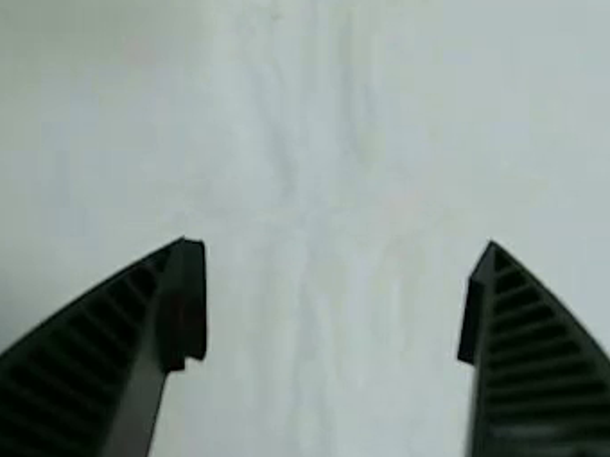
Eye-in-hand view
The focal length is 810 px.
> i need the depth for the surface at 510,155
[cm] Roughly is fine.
20
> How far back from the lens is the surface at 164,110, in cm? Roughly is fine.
20
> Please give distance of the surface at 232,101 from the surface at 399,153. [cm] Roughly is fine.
4
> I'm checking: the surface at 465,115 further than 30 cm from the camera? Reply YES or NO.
NO
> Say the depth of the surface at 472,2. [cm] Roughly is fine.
19
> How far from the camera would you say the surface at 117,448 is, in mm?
96
